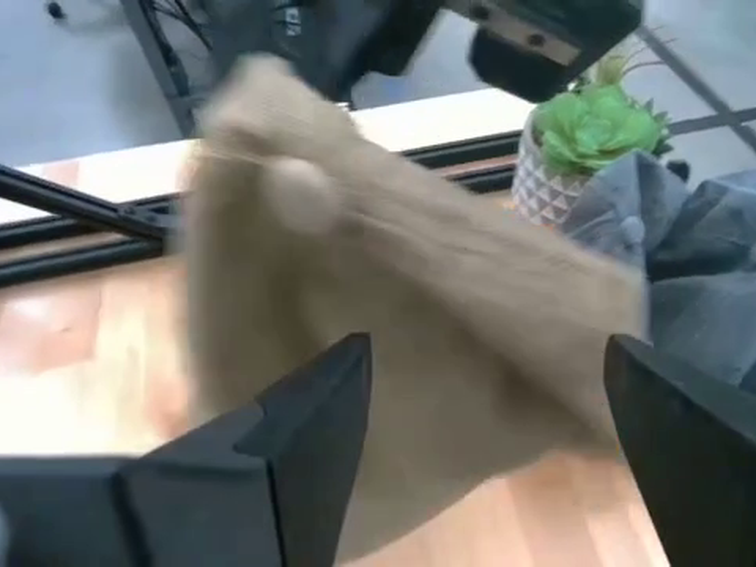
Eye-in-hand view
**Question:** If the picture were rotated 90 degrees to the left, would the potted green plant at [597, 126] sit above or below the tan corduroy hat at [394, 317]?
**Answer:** above

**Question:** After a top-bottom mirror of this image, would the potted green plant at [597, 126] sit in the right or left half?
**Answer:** right

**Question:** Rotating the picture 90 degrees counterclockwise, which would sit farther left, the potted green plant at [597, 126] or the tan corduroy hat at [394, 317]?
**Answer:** the potted green plant

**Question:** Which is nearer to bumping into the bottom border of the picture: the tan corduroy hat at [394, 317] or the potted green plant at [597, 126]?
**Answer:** the tan corduroy hat

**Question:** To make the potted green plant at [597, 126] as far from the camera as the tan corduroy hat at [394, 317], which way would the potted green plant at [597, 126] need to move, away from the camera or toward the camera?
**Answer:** toward the camera

